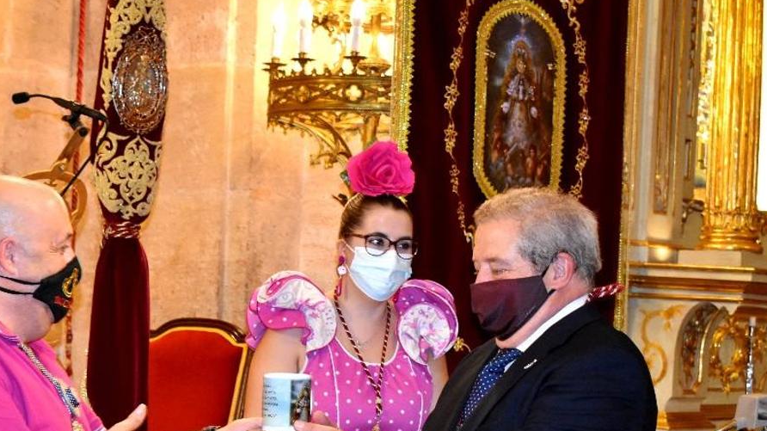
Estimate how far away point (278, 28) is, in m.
6.01
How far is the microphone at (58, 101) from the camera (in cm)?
400.8
